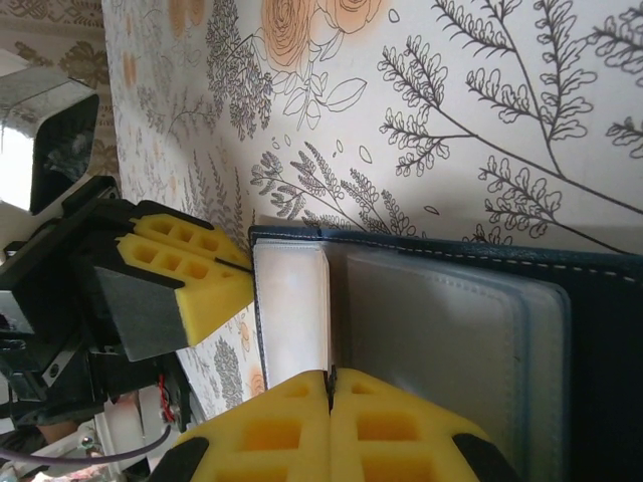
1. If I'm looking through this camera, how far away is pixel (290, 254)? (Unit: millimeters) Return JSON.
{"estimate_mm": 150}
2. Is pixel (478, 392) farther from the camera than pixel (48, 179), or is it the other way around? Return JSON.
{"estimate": "pixel (48, 179)"}
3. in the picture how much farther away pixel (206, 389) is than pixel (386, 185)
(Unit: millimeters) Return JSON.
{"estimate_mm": 220}
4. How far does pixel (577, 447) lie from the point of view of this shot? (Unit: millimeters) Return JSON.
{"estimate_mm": 75}
